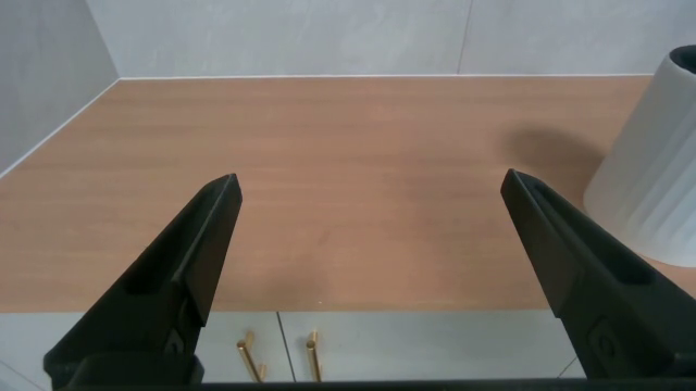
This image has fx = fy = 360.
<question>Estimate depth: pixel 102,277. Answer in a sentence.</question>
<answer>It's 14.4 inches away.</answer>
<question>Report the depth value at pixel 380,224. Answer in a sentence.</question>
<answer>I'd say 16.5 inches.</answer>
<question>the depth at pixel 364,365? Tell me briefly.</question>
<answer>Roughly 17.0 inches from the viewpoint.</answer>
<question>Straight-line distance, pixel 364,365 to pixel 102,277? Answer in a sentence.</question>
<answer>It's about 12.4 inches.</answer>
<question>Report the depth value at pixel 447,192. Tell me briefly.</question>
<answer>Maybe 18.1 inches.</answer>
<question>What is the depth value of pixel 451,329? Tell me briefly.</question>
<answer>About 14.3 inches from the camera.</answer>
